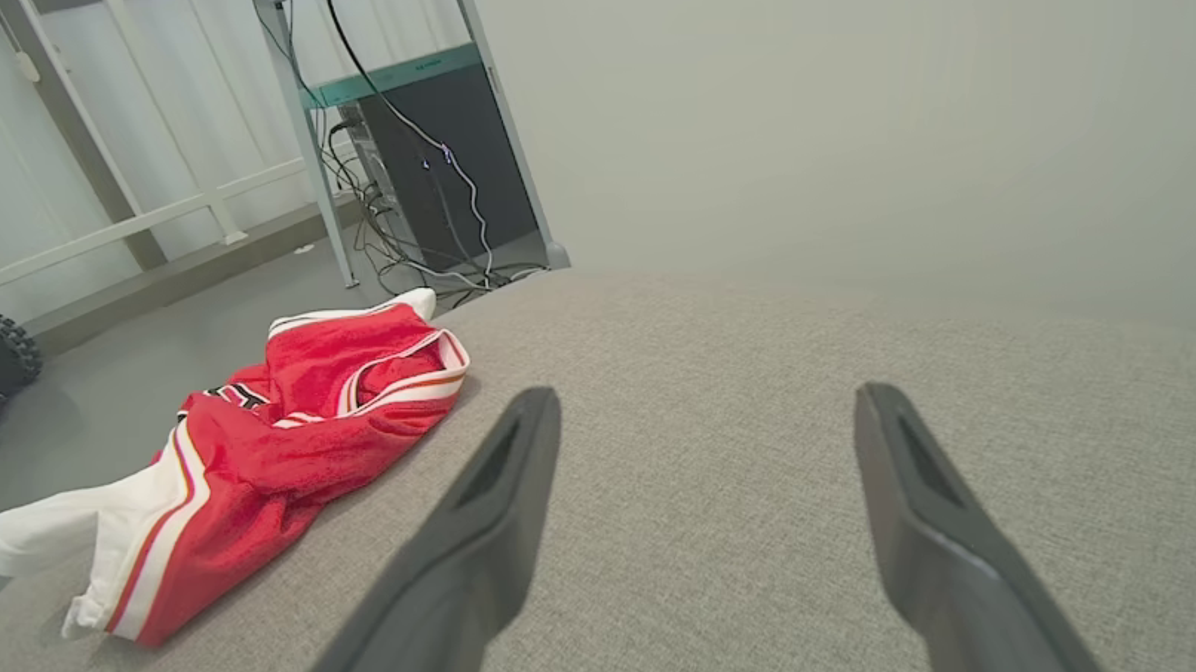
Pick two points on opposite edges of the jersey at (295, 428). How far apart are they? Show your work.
Actual span ≈ 20.8 cm
Endpoints: (89, 571), (442, 328)
Apparent span = √((442 - 89)² + (571 - 328)²) = 429 px
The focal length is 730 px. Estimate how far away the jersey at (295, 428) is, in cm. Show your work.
Depth = focal length · actual span / apparent span = 730 · 20.8 / 429 = 35.4 cm
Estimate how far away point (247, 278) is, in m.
2.08
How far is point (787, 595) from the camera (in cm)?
25.1
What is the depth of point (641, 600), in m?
0.27
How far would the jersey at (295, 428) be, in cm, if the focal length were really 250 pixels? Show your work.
Depth = focal length · actual span / apparent span = 250 · 20.8 / 429 = 12.1 cm
